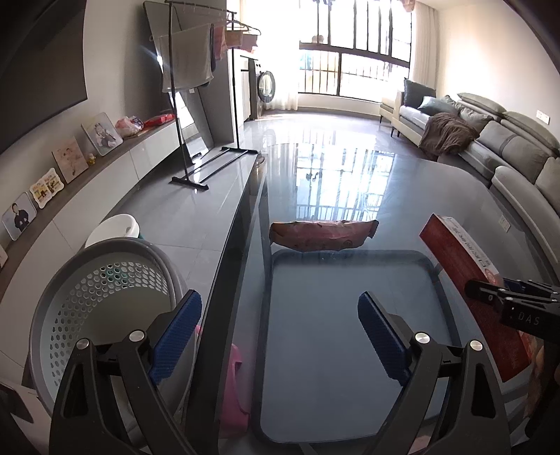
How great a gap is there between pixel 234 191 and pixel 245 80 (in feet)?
5.830

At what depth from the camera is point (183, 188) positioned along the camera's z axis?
48.51 inches

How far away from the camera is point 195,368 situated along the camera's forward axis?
0.151 metres

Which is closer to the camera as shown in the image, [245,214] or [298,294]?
[298,294]

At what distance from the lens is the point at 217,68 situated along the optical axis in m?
1.270

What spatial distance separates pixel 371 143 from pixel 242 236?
2.217 metres

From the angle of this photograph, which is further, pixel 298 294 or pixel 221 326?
pixel 298 294

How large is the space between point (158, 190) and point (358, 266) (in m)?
1.367

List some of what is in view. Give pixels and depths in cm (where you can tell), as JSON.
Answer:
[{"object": "pink snack wrapper", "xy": [322, 236], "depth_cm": 23.5}, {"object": "grey sofa", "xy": [508, 140]}, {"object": "clothes rack", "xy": [171, 70], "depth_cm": 76.5}, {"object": "pink tub", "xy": [235, 392], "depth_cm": 14.0}, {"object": "grey perforated basket", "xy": [105, 294], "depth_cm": 25.2}, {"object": "tabletop", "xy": [350, 350], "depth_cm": 16.4}]

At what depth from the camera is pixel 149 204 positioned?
3.646 feet

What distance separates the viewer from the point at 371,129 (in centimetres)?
242.1

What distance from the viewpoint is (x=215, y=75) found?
1.318 metres

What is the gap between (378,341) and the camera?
82mm

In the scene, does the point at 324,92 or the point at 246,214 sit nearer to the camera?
the point at 246,214

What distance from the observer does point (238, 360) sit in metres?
0.162

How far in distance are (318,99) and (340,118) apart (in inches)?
20.32

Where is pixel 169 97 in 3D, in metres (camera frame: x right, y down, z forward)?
(-0.786, -0.973, 1.142)

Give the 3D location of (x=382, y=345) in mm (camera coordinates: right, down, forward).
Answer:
(45, 49, 78)
